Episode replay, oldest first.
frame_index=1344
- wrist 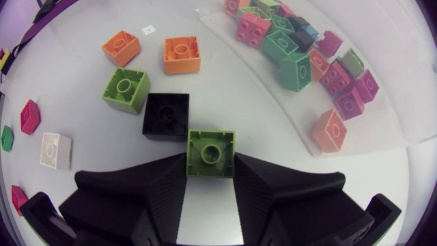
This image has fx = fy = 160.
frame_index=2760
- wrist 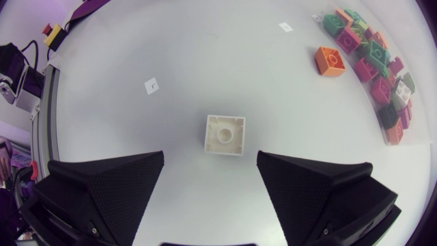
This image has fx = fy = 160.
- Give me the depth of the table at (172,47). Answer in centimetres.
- 18.3 centimeters
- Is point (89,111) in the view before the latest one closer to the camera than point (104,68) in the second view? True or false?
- True
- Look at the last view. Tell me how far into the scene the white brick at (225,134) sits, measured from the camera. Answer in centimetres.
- 12.7 centimeters
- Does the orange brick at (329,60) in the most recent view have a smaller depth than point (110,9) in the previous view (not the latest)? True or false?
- True
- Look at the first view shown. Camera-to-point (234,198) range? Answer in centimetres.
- 10.8 centimeters
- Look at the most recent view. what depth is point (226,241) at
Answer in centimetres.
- 11.6 centimeters
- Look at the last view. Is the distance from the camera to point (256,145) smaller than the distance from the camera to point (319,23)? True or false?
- True
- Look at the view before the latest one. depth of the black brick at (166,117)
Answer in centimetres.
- 10.8 centimeters
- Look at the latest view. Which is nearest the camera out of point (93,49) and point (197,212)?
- Point (197,212)
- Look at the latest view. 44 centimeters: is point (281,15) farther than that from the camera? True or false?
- False
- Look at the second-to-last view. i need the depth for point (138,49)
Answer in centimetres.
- 14.4 centimeters
